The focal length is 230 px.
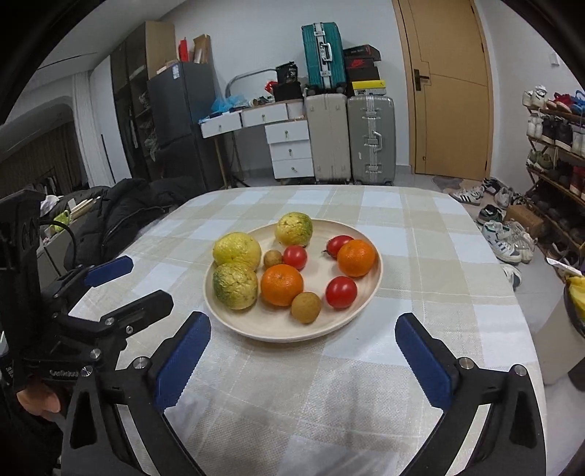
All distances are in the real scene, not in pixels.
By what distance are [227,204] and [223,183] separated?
74.40 inches

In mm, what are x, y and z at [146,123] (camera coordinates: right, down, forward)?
(-1812, -1500, 1779)

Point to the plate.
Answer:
[293,335]

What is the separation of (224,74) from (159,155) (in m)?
1.135

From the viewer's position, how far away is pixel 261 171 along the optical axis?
2276 mm

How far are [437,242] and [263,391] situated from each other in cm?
28.8

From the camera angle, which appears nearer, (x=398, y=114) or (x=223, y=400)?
(x=223, y=400)

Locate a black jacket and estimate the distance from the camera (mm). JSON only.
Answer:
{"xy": [121, 216], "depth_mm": 590}

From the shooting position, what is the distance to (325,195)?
0.461 metres

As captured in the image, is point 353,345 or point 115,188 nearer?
point 353,345

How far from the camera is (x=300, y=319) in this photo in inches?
7.64

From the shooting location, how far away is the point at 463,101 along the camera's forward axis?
1.334 meters

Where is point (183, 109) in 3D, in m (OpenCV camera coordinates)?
(-1.110, -1.336, 1.537)

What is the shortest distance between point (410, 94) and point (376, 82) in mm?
518

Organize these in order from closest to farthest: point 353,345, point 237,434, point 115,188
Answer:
point 237,434 → point 353,345 → point 115,188

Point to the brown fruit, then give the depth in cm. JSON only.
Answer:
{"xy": [306, 307], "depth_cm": 19.2}

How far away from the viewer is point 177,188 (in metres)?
0.851

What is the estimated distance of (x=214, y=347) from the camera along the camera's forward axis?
191mm

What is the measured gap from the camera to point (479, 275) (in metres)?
0.214

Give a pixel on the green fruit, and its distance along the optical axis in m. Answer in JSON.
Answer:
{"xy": [235, 286], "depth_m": 0.200}

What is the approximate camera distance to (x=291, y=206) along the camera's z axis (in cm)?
43.6
